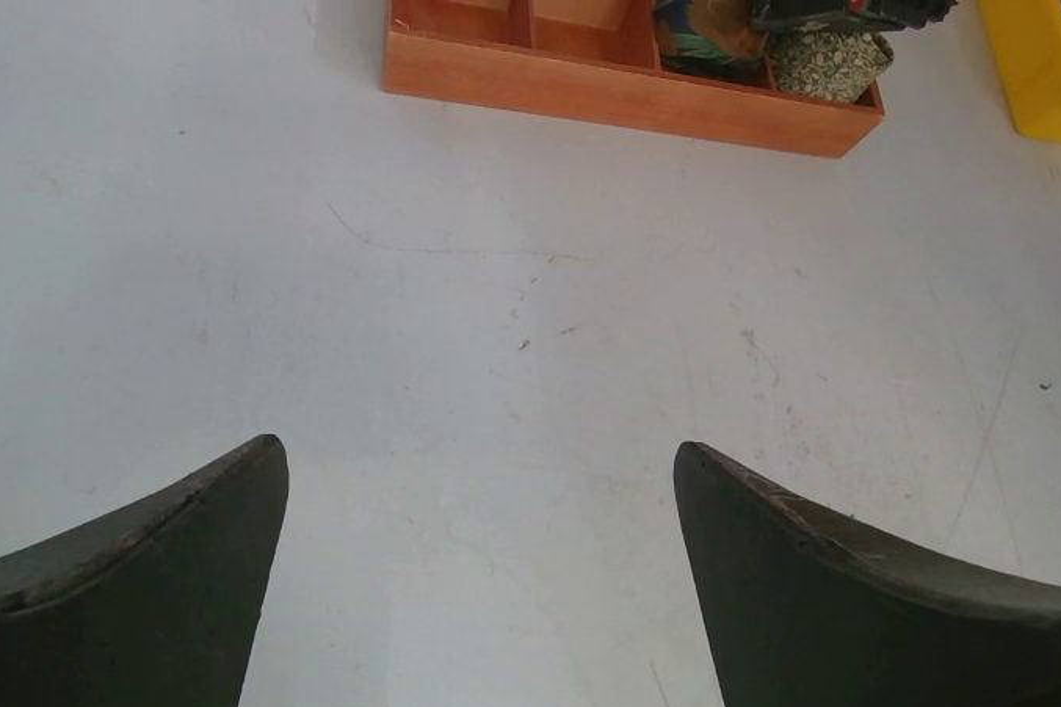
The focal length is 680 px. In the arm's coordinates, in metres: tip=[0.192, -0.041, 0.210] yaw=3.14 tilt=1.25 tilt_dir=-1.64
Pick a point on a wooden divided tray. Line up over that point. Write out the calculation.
Wooden divided tray: pixel (557, 58)
Spot straight below the gripper: (393, 555)
Error right in the picture ~ 0.082 m
Error up in the picture ~ 0.292 m
Picture right, in the arm's axes = (cos(yaw), sin(yaw)) = (cos(3.14), sin(3.14)) = (-1.000, 0.002)
Picture up, in the arm's axes = (-sin(yaw), cos(yaw)) = (-0.002, -1.000)
Move = error right * picture right + error up * picture up = 0.082 * (-1.000, 0.002) + 0.292 * (-0.002, -1.000) = (-0.083, -0.292) m
New position = tip + move = (0.192, -0.041) + (-0.083, -0.292) = (0.109, -0.333) m
Distance to move = sqrt((-0.083)**2 + (-0.292)**2) = 0.304 m
Lined up before the move (within 0.02 m)? 0.304 >= 0.02, so no
